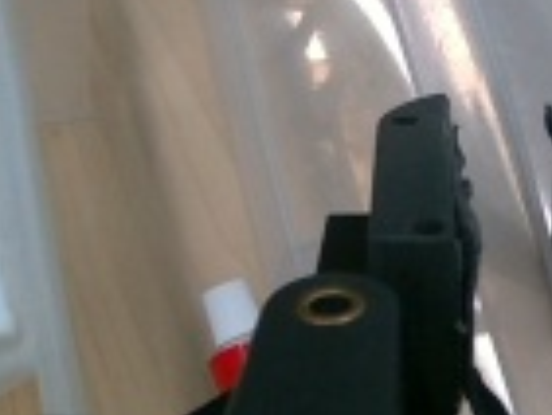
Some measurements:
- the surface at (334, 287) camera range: 7 cm
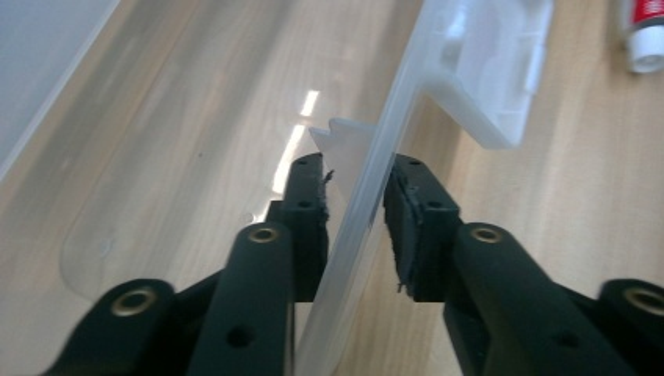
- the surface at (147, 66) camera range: 23 cm
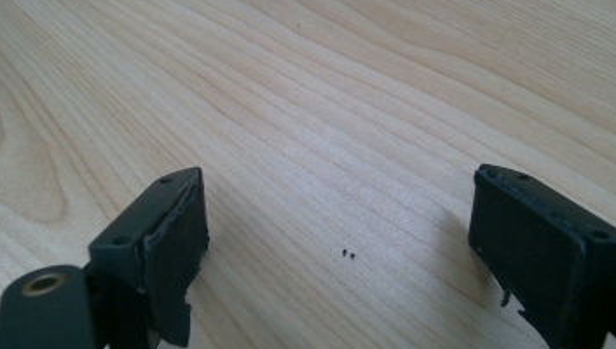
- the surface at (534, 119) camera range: 12 cm
